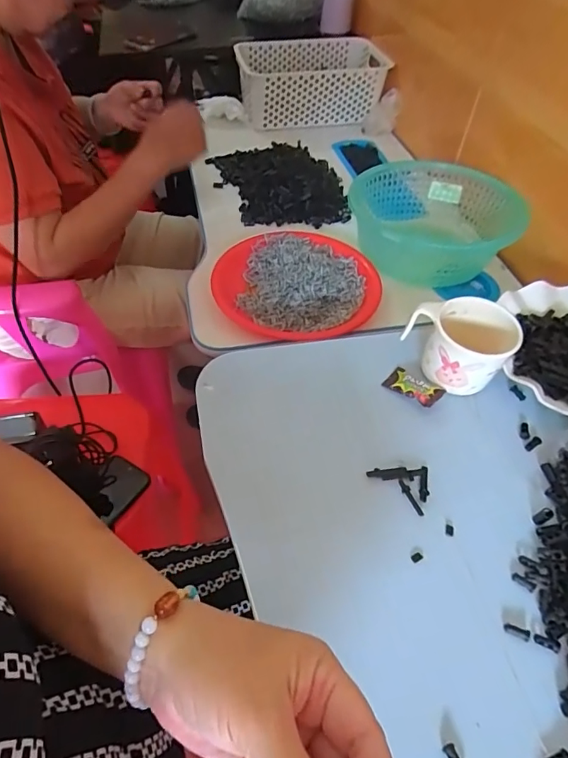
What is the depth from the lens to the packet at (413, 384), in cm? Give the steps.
Edges: (389, 374), (439, 399)
Real span across the line of sight ≈ 5.5 cm
Span in pixels = √((439 - 389)² + (399 - 374)²) = 56 px
Focal length ≈ 480 px
Distance from the camera = focal length · real span / span in pixels = 480 · 5.5 / 56 = 47.1 cm
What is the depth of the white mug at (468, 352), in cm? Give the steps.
Edges: (400, 339), (523, 339)
Real span across the line of sight ≈ 12.0 cm
Span in pixels = 523 - 400 = 123 px
Distance from the camera = focal length · real span / span in pixels = 480 · 12.0 / 123 = 46.8 cm
